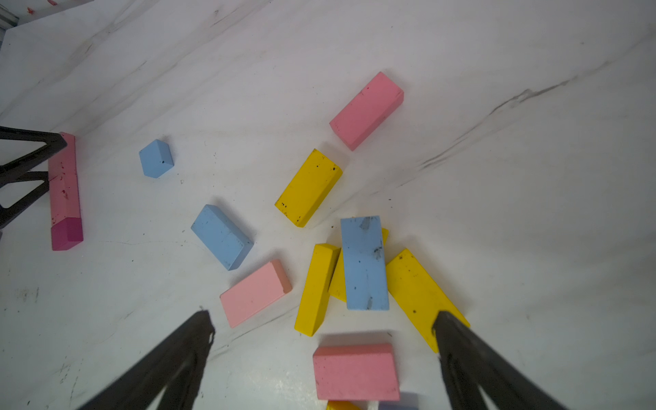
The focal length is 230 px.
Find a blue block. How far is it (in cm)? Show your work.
Pixel: (217, 231)
Edges: (198, 214), (243, 259)
Apparent span = √((243 − 198)² + (259 − 214)²) = 64 px
True span ≈ 6.3 cm
Distance from the camera = focal length × true span ÷ apparent span = 230 × 6.3 ÷ 64 = 22.6 cm
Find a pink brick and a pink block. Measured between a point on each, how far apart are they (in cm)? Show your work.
Pink brick: at (354, 370), depth ≈ 16.9 cm
Pink block: at (379, 98), depth ≈ 19.5 cm
Offset across the image ≈ 19.9 cm
Depth offset = 19.5 − 16.9 = 2.6 cm
Straight-line distance = √(offset across the image² + depth offset²) = √(19.9² + 2.6²) = 20.1 cm
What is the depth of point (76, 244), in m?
0.291
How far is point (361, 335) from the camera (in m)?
0.185
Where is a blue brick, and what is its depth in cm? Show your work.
Pixel: (155, 158)
Edges: (141, 162), (170, 154)
Apparent span = √((170 − 141)² + (162 − 154)²) = 30 px
True span ≈ 3.4 cm
Distance from the camera = focal length × true span ÷ apparent span = 230 × 3.4 ÷ 30 = 26.1 cm
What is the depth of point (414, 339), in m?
0.174
